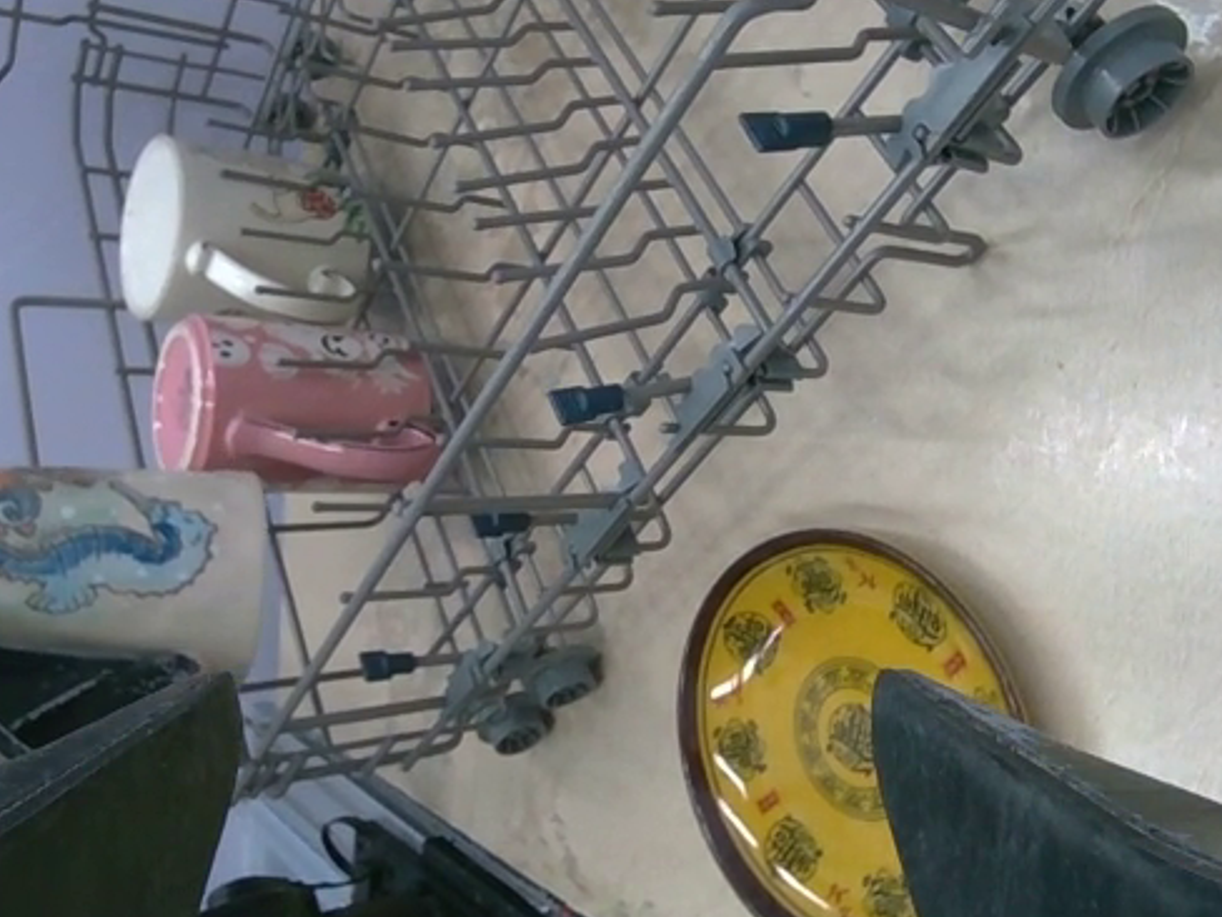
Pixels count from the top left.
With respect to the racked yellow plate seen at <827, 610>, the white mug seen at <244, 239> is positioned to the left in the frame.
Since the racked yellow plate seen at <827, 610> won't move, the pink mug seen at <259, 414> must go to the right in the image to meet it.
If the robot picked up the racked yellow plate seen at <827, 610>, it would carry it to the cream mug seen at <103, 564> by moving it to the left in the frame.
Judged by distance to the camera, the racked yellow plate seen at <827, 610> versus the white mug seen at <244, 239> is closer.
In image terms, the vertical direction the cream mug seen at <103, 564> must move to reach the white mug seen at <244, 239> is up.
